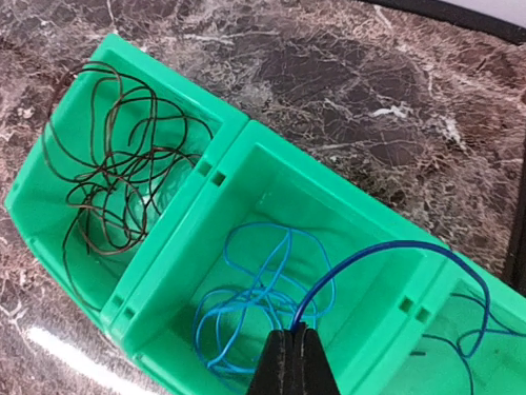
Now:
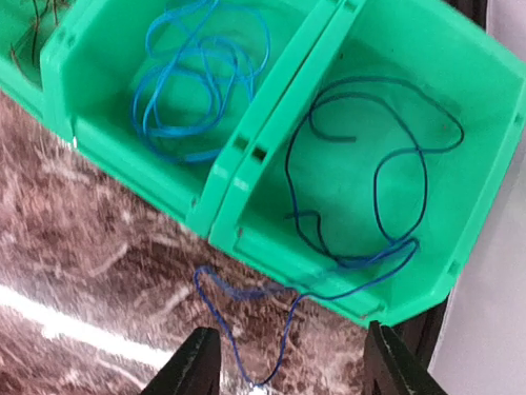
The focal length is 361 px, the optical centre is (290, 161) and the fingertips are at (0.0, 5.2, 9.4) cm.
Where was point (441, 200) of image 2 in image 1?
out of view
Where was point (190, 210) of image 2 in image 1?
out of view
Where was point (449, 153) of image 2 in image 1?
[498, 381]
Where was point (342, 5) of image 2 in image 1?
[414, 315]
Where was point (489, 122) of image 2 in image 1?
out of view
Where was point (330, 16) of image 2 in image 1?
[399, 328]
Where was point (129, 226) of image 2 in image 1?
out of view
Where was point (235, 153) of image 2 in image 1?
out of view
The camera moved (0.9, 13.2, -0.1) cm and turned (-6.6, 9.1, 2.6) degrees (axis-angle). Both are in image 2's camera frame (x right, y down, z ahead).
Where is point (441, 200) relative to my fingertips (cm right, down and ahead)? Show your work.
In image 1: out of view, so can't triangulate
Depth by eye: about 20.6 cm
Right of the camera: about 9.1 cm
Down from the camera: about 2.4 cm
Offset = (right, down, depth) - fingertips = (9.1, 2.4, 20.6) - (0.0, 5.2, 9.4) = (9.1, -2.8, 11.2) cm
Would the fingertips close on that exact spot? no
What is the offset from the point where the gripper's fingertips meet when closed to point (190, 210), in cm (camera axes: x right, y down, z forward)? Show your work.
In image 1: out of view, so can't triangulate
Depth by eye: about 19.3 cm
Right of the camera: about -5.5 cm
Down from the camera: about 2.7 cm
Offset = (right, down, depth) - fingertips = (-5.5, 2.7, 19.3) - (0.0, 5.2, 9.4) = (-5.5, -2.5, 9.9) cm
Would the fingertips close on that exact spot? no
